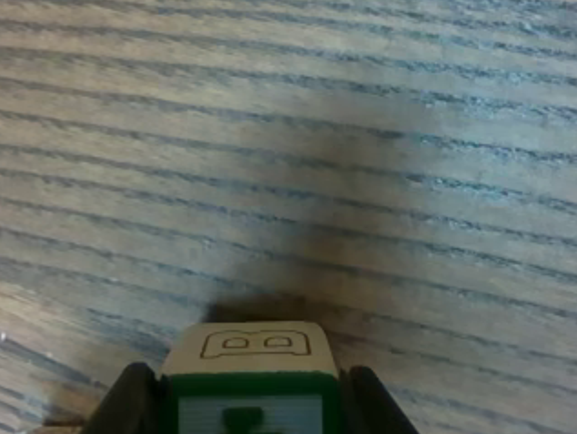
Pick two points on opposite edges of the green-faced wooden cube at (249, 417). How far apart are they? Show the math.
Actual span ≈ 2.5 cm
Edge pixels: (164, 417), (337, 417)
Apparent span = 337 - 164 = 173 px
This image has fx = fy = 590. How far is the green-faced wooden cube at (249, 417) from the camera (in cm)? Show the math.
Distance = focal length * actual span / apparent span = 590 * 2.5 / 173 = 8.5 cm
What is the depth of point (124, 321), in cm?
13.3
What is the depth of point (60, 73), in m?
0.137
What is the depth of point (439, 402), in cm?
12.2
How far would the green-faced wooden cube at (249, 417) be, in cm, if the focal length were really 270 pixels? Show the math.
Distance = focal length * actual span / apparent span = 270 * 2.5 / 173 = 3.9 cm
